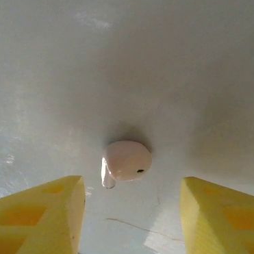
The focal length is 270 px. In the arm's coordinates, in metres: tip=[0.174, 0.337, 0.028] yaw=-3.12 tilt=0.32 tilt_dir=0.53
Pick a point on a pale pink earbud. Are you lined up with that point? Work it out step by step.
Pale pink earbud: at (127, 162)
Going straight down, the gripper lands at: (135, 180)
Offset right in the image ≈ -0.003 m
Offset up in the image ≈ 0.007 m
Image right, in the arm's axes = (cos(yaw), sin(yaw)) = (cos(-3.12), sin(-3.12)) = (-1.000, -0.022)
Image up, in the arm's axes = (-sin(yaw), cos(yaw)) = (0.022, -1.000)
Move = offset right · image right + offset up · image up = -0.003 · (-1.000, -0.022) + 0.007 · (0.022, -1.000) = (0.003, -0.007) m
New position = tip + move = (0.174, 0.337) + (0.003, -0.007) = (0.177, 0.330) m
Length of the move = √(0.003² + (-0.007)²) = 0.008 m
Lined up (within 0.02 m)? 0.008 < 0.02, so yes
